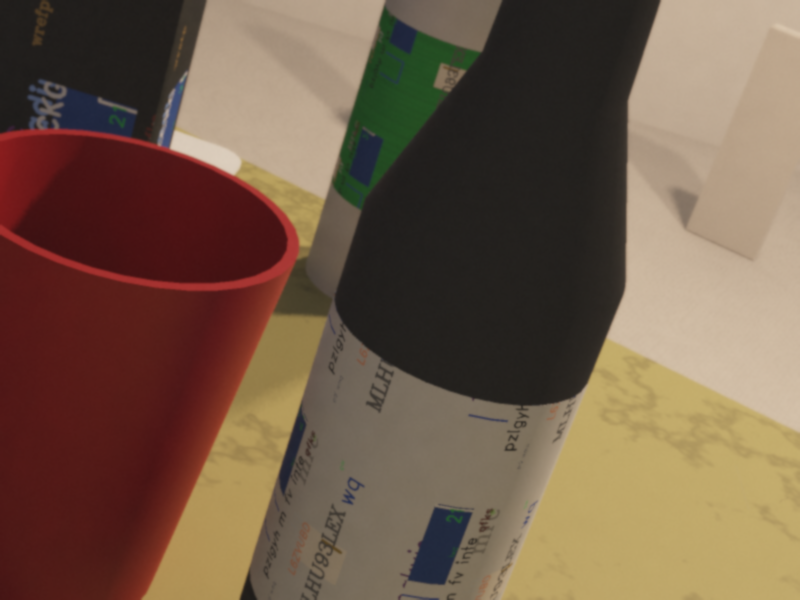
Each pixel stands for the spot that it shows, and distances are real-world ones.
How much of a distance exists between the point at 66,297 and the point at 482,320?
9.4cm

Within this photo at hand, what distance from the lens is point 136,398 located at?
347 millimetres

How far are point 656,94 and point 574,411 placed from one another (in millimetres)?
3499

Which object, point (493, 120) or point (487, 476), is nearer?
point (493, 120)

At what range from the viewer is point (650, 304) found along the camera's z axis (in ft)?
8.914

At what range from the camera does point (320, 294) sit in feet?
1.978

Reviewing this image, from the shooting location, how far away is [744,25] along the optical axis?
3657 mm

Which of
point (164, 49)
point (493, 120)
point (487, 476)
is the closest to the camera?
point (493, 120)

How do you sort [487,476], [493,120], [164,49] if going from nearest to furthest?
1. [493,120]
2. [487,476]
3. [164,49]

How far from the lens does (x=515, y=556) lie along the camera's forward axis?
347 millimetres

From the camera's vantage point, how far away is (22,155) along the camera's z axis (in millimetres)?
384

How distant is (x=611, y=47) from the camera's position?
295 millimetres

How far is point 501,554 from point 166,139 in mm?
341

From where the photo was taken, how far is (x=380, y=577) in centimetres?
33.0

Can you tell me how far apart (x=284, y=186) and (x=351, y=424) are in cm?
38.1

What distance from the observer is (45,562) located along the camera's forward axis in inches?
14.64

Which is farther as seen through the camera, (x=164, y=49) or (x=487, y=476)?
(x=164, y=49)

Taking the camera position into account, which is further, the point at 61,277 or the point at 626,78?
the point at 61,277

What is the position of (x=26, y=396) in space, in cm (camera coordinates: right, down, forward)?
(-8.6, 2.2, 34.7)

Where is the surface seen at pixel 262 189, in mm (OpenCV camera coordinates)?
(-62, -50, 682)

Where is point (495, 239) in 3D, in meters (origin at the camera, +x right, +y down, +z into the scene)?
(0.019, -0.012, 0.300)

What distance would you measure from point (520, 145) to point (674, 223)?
2.913m

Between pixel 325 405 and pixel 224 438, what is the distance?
165mm
